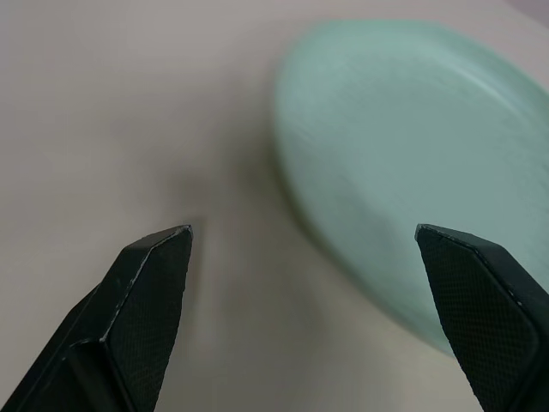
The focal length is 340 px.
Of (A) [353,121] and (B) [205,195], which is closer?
(B) [205,195]

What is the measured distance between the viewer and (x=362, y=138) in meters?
0.155

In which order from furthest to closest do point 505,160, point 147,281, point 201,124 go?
point 505,160 → point 201,124 → point 147,281

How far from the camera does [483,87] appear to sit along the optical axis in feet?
0.670

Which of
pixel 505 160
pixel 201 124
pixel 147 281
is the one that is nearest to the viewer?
pixel 147 281

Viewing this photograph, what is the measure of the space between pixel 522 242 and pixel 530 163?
5.7 centimetres

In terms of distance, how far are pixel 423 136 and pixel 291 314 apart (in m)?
0.119

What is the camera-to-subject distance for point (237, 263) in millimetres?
108

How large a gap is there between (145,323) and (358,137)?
0.396ft

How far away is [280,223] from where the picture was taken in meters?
0.119

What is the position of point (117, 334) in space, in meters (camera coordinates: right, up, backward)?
(-0.028, -0.022, -0.060)

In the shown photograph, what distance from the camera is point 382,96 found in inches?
6.80

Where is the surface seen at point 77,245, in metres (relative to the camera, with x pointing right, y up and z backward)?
(-0.056, -0.011, -0.096)

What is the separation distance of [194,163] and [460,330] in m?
0.094

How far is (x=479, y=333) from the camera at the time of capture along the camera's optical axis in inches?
2.78

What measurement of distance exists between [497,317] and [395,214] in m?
0.076

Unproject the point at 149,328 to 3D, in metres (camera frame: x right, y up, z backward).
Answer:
(-0.026, -0.025, -0.071)

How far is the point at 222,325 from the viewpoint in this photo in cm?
9.7

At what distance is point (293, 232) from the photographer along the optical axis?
119 mm

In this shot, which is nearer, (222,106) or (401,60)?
(222,106)

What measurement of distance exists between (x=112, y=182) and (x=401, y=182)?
116 millimetres

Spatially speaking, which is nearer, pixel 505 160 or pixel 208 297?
pixel 208 297

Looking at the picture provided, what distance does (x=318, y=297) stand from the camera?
0.352 ft
